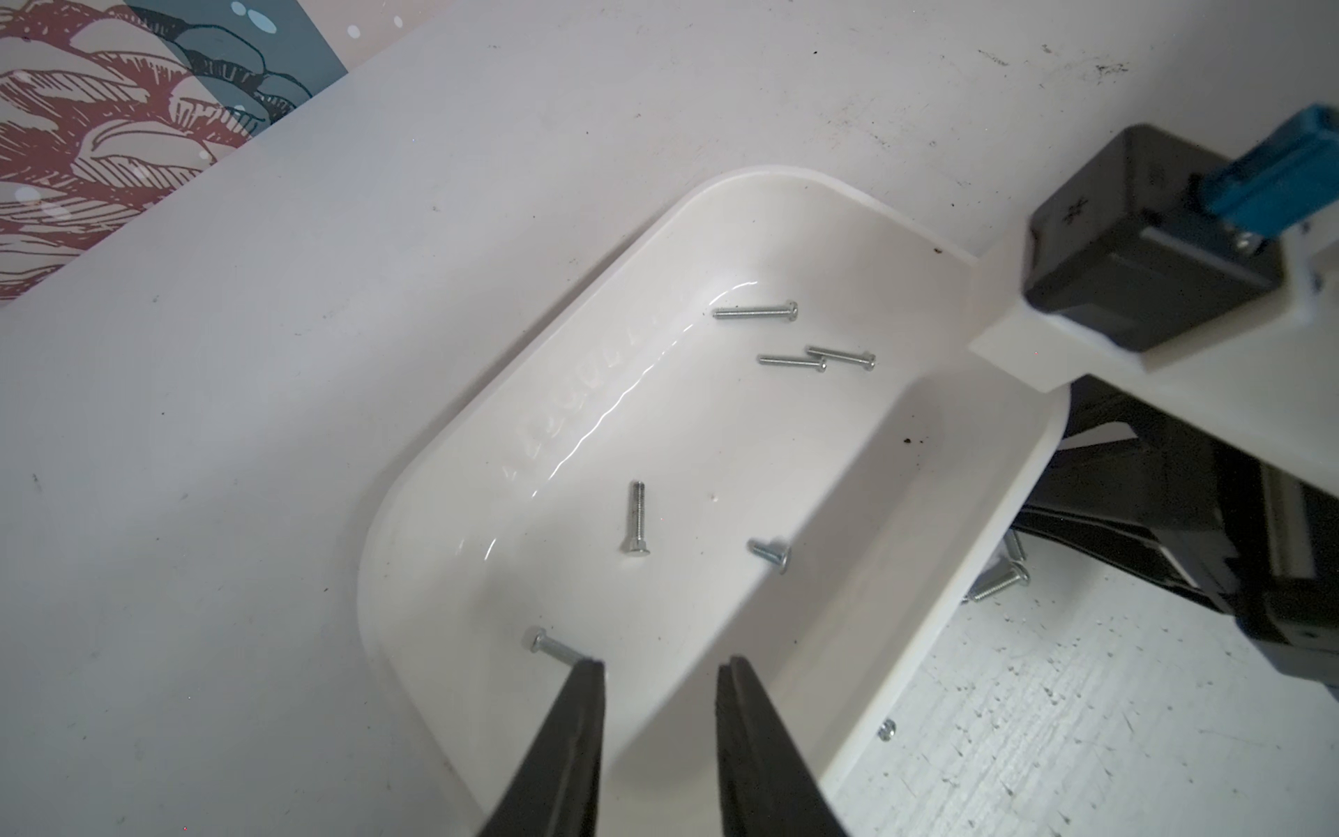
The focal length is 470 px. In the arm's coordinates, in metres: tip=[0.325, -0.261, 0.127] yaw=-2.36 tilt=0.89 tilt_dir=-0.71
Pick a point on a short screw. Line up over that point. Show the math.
Short screw: at (816, 364)
Where the gripper would land: (688, 653)
Error right in the picture ≈ 0.070 m
Error up in the picture ≈ 0.125 m
Picture right, in the arm's axes = (cos(yaw), sin(yaw)) = (cos(-2.36), sin(-2.36)) = (-0.710, -0.704)
Picture up, in the arm's axes = (-sin(yaw), cos(yaw)) = (0.704, -0.710)
Move = error right × picture right + error up × picture up = 0.070 × (-0.710, -0.704) + 0.125 × (0.704, -0.710) = (0.038, -0.138) m
Goal = tip + move = (0.325, -0.261) + (0.038, -0.138) = (0.363, -0.399) m
Length of the move = √(0.038² + (-0.138)²) = 0.143 m
Lined up already (within 0.02 m)? 0.143 ≥ 0.02, so no
